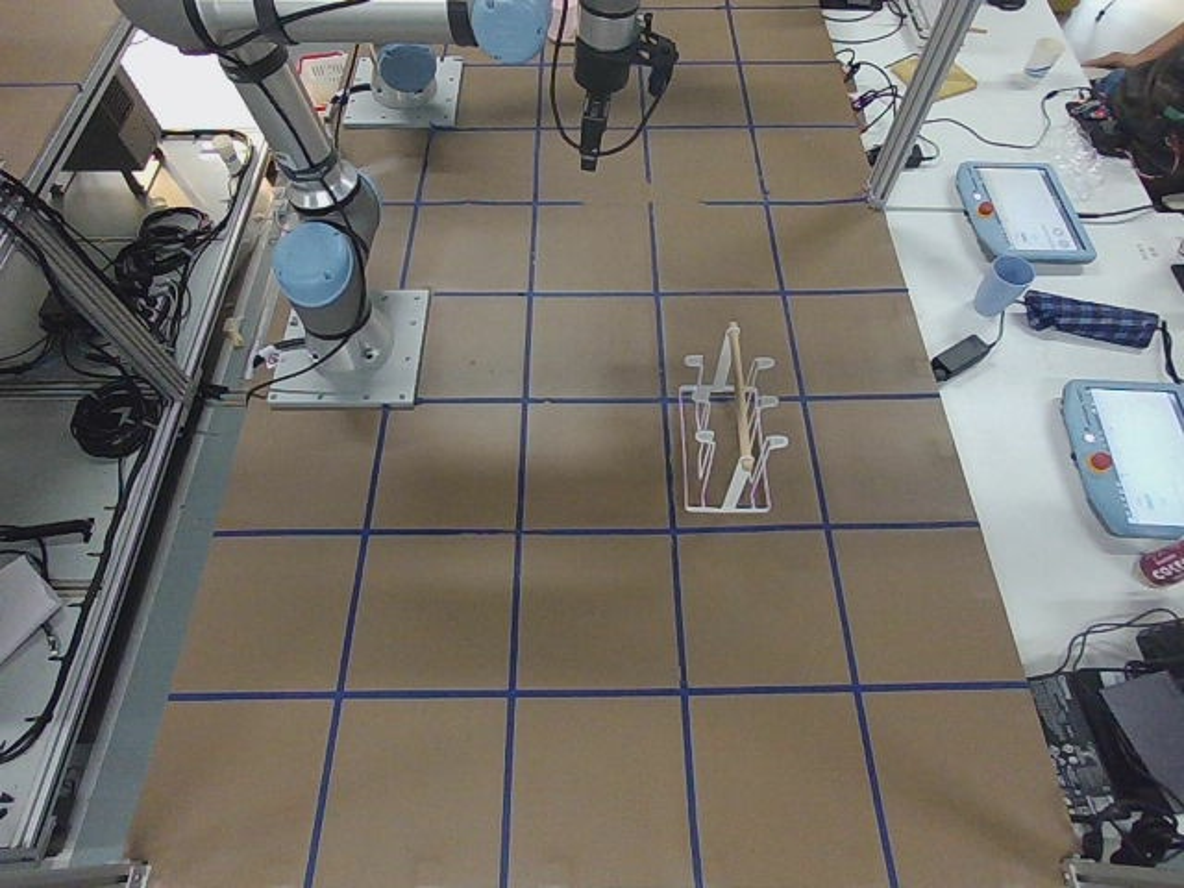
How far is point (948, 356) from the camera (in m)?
1.28
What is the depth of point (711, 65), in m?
1.64
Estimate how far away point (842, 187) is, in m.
1.44
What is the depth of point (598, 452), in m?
1.13
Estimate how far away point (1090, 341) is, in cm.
132.3
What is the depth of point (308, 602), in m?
1.01
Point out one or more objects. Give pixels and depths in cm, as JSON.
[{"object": "blue cup on desk", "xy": [1007, 278], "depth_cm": 130.3}, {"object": "white wire cup rack", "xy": [724, 446], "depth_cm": 112.6}, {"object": "aluminium frame post", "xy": [949, 37], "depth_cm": 109.8}, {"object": "black power adapter", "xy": [972, 346], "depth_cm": 130.2}, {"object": "blue plaid folded umbrella", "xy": [1049, 313], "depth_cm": 132.5}]
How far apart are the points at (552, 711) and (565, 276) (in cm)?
78.4
